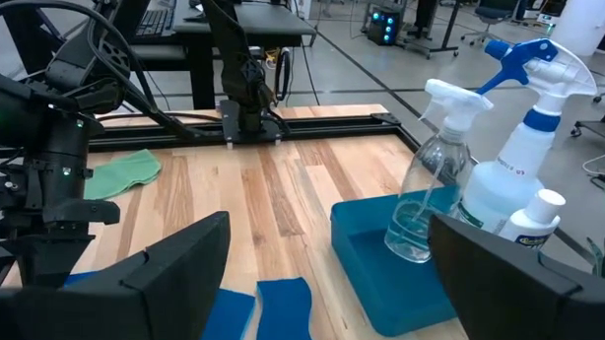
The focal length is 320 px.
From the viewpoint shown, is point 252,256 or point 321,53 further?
point 321,53

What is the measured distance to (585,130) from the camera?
10.117 ft

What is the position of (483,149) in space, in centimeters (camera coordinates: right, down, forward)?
(149.4, -17.1, 264.4)

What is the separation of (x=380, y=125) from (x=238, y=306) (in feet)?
1.916

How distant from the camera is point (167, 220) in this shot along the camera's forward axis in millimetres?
518

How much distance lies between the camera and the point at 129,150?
672 mm

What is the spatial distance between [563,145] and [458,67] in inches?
78.44

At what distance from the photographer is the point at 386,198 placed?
503 mm

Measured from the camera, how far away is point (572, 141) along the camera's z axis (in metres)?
2.887

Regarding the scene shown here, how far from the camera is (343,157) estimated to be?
0.715 meters

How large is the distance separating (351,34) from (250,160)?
529.5cm

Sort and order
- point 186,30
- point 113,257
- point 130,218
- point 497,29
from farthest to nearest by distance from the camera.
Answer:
1. point 497,29
2. point 186,30
3. point 130,218
4. point 113,257

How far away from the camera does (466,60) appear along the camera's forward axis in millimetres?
4703

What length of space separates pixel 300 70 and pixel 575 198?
2821 mm

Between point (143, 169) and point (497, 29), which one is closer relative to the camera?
point (143, 169)

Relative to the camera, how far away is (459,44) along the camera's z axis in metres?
5.184

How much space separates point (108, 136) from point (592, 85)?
0.799 metres

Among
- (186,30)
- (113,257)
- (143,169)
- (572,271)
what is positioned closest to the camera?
(572,271)

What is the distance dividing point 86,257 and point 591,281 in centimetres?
53.4

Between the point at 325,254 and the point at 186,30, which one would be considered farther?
the point at 186,30

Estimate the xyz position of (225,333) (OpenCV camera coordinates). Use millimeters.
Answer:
(-88, 187, 364)

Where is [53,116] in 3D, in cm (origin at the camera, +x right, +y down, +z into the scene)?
(-25.9, -5.5, 33.0)

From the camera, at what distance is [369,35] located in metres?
5.152
